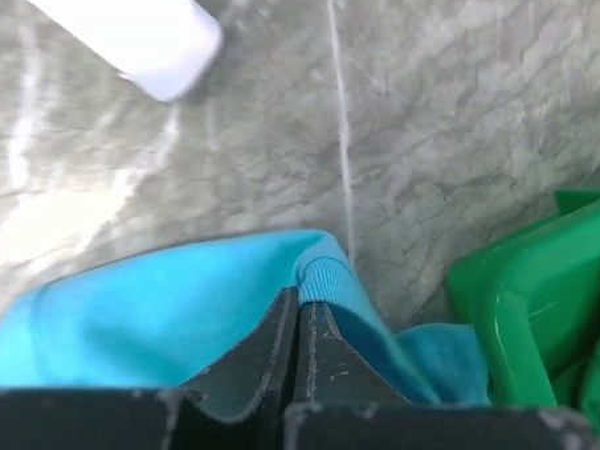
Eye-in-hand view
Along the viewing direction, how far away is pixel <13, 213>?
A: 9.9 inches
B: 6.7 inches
B
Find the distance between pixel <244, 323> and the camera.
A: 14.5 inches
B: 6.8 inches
B
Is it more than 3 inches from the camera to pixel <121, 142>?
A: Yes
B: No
A
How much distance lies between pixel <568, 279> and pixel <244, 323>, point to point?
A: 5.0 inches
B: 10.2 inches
A
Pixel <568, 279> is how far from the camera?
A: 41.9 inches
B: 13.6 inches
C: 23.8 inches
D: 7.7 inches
D
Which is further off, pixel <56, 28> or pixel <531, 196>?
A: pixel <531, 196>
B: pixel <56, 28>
A
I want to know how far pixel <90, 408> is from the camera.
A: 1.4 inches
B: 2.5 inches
A
